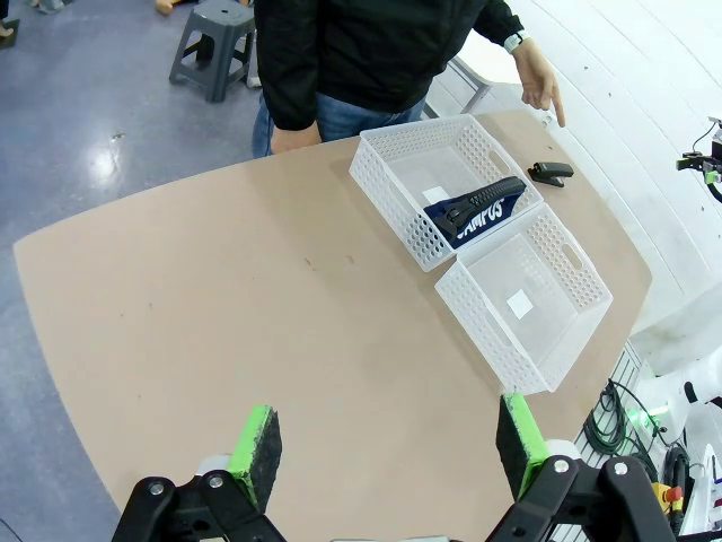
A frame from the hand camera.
Is point (35, 325) nearer the camera than the small white label at pixel (519, 303), or is it the reverse?
A) the small white label at pixel (519, 303)
B) point (35, 325)
-> B
Is point (71, 57) nearer the camera than the table at pixel (227, 306), or is it the reverse?
A) point (71, 57)
B) the table at pixel (227, 306)
-> B
Is point (78, 270) nearer the camera than point (649, 66), or is it the reverse?
A) point (649, 66)
B) point (78, 270)
-> B
